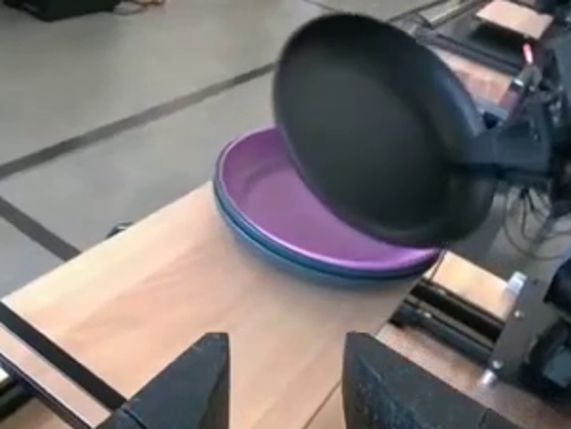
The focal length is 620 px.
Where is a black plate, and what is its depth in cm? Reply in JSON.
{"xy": [379, 120], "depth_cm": 49.0}
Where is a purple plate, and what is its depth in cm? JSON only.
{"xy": [258, 180], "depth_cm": 52.8}
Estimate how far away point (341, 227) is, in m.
0.50
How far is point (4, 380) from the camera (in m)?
0.49
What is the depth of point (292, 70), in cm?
45.0
